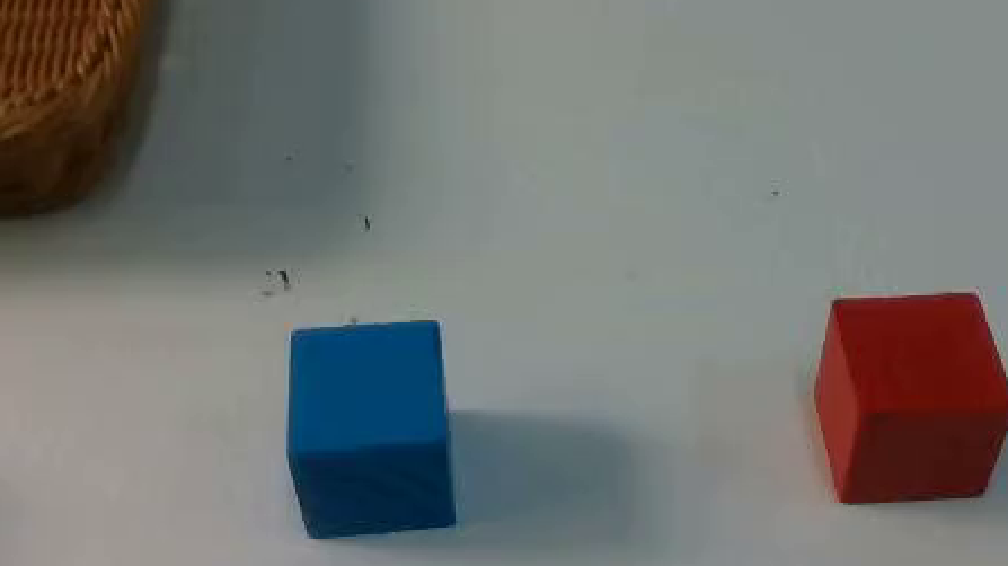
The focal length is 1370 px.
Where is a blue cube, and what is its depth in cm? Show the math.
Position in the image: (370, 427)
Edge pixels: (359, 323), (375, 532)
Apparent size = sqrt((375 - 359)^2 + (532 - 323)^2) = 210 px
Actual size ≈ 6.9 cm
Distance = focal length * actual size / apparent size = 1370 * 6.9 / 210 = 45.0 cm
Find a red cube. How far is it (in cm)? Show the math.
Position in the image: (914, 395)
Edge pixels: (909, 295), (918, 498)
Apparent size = sqrt((918 - 909)^2 + (498 - 295)^2) = 203 px
Actual size ≈ 6.7 cm
Distance = focal length * actual size / apparent size = 1370 * 6.7 / 203 = 45.2 cm
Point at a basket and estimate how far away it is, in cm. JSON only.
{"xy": [10, 32], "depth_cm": 62.7}
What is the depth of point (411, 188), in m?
0.566
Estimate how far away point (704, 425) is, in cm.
48.4
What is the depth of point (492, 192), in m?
0.564
